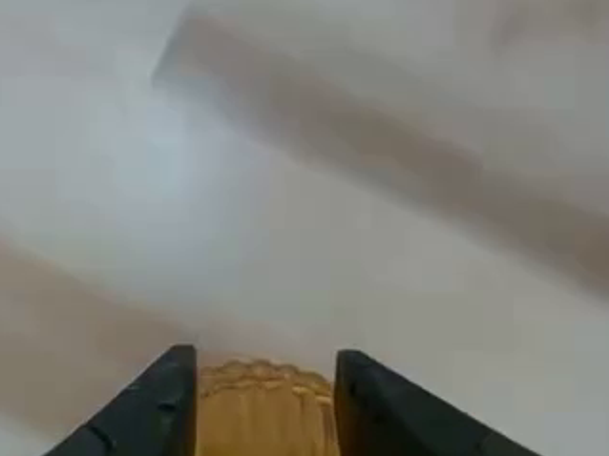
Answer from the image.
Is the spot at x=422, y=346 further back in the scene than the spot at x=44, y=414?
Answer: Yes
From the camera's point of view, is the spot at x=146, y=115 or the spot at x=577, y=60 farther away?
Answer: The spot at x=577, y=60
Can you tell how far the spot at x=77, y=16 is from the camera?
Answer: Roughly 0.156 m
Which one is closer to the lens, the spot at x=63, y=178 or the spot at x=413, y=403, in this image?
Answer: The spot at x=413, y=403
